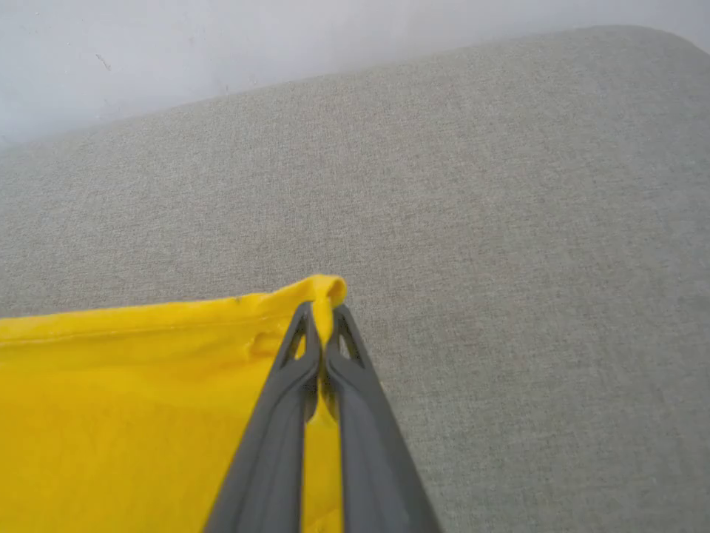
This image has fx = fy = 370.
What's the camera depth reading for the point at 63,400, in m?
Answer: 0.179 metres.
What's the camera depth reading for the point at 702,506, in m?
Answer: 0.156 metres.
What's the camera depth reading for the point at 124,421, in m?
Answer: 0.171 metres.
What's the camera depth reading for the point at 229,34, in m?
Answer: 0.376 metres.
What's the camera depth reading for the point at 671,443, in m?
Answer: 0.167 metres.
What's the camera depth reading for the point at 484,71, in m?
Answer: 0.302 metres.
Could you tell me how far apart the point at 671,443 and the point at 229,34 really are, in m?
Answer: 0.475 metres.
